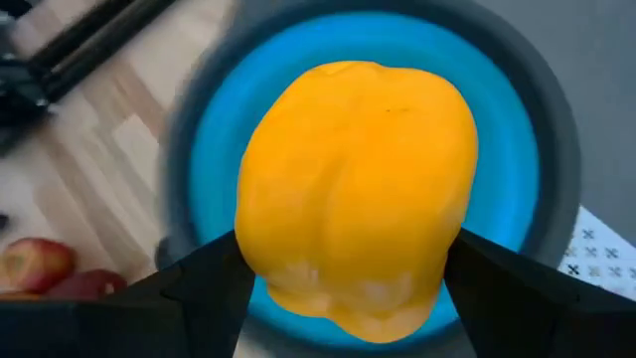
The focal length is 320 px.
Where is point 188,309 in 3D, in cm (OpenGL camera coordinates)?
(-2.5, -2.4, -6.1)

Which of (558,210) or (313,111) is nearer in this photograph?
(313,111)

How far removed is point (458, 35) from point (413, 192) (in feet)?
0.432

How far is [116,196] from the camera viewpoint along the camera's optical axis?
0.410 metres

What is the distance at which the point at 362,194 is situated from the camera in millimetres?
77

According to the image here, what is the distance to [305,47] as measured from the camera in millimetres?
188

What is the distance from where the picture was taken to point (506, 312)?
2.84 inches

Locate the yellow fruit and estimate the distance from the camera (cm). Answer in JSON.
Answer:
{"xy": [355, 194], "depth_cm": 7.7}

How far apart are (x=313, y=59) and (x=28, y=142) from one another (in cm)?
48.4

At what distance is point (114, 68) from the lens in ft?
1.506

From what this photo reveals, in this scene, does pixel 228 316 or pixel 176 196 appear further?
pixel 176 196

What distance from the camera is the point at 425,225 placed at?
0.254ft

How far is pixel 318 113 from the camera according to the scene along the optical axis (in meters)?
0.086

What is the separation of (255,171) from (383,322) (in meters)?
0.054

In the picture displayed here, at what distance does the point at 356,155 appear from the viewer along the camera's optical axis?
8.1cm

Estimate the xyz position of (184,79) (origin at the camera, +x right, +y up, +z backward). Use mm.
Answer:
(-183, 139, -436)

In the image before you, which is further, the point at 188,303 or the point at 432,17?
the point at 432,17

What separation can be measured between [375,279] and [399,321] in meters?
0.021
